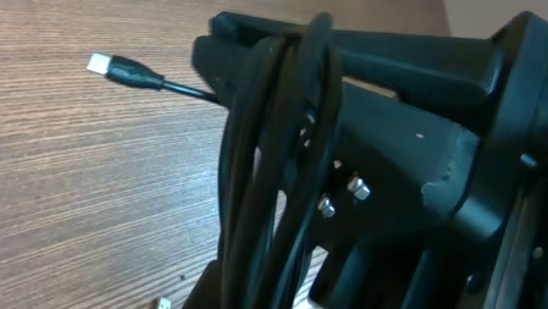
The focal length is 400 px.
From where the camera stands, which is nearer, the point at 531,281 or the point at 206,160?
the point at 531,281

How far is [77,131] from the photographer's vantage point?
0.934 ft

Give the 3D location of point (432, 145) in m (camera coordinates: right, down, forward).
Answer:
(0.035, -0.002, 0.090)

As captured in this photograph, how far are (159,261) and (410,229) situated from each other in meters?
0.268

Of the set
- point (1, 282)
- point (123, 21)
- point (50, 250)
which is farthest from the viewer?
point (123, 21)

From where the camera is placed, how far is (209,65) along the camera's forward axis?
11.8 cm

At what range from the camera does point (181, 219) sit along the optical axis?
1.117ft

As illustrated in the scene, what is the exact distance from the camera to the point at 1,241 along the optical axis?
24.4 centimetres

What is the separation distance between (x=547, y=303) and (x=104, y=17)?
1.071ft

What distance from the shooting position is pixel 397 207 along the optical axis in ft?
0.312

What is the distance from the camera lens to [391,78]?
108 millimetres

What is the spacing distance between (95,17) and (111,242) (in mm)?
178

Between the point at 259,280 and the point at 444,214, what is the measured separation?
44 mm

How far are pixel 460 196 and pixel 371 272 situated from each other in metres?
0.045

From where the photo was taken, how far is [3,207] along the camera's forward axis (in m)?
0.246

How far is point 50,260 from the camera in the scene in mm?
264

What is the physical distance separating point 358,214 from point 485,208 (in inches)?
1.23

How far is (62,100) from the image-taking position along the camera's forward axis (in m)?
0.279

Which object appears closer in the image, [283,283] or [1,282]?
[283,283]

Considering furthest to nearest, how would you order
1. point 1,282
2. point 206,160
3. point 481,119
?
point 206,160 → point 1,282 → point 481,119

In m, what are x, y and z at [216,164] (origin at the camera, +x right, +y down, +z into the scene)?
(-0.055, 0.009, 0.372)

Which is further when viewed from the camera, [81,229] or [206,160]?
[206,160]

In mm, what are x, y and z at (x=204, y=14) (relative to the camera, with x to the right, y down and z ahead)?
(-69, -138, 381)
